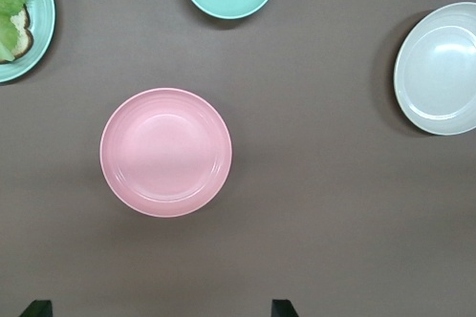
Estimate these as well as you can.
Operator: 40 cm of clearance, enough for the pink plate near (166, 153)? (yes/no)
Robot: Yes.
Operator: I'd like to know the distance between the pink plate near (166, 153) and the beige plate near (445, 68). Answer in cm. Round it. Number only.
Robot: 45
